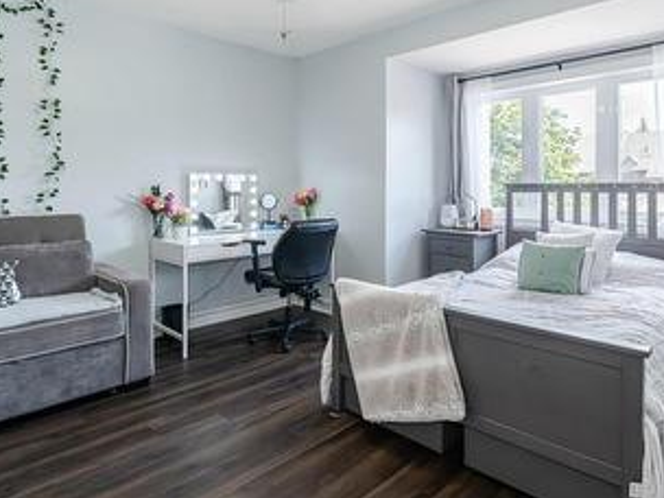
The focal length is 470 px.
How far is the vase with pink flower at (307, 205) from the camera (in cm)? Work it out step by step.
Edges: (306, 188), (306, 219)
Physical size ≈ 29.6 cm
Size in pixels = 219 - 188 = 31 px
Depth = focal length × physical size / size in pixels = 470 × 29.6 / 31 = 448.8 cm
